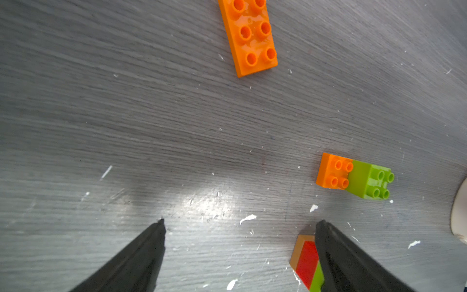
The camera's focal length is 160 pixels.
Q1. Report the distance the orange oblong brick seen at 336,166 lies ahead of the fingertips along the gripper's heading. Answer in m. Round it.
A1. ~0.07m

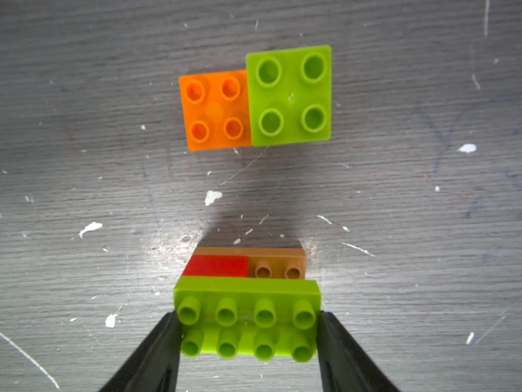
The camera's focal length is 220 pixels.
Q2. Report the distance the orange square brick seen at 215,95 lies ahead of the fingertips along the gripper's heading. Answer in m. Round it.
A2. ~0.04m

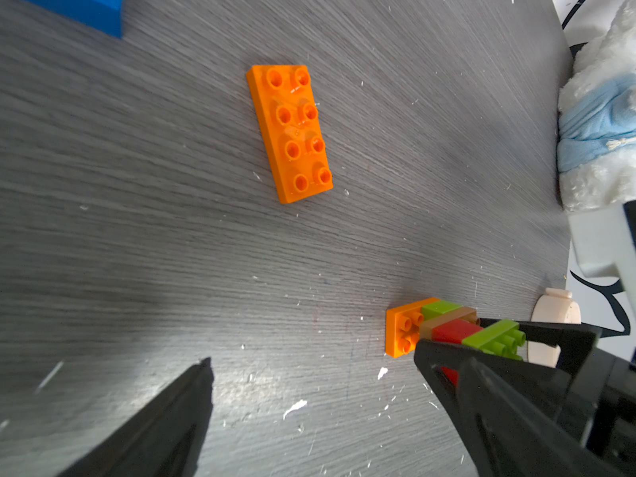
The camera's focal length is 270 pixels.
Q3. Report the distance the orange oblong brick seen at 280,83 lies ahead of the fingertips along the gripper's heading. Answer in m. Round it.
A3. ~0.08m

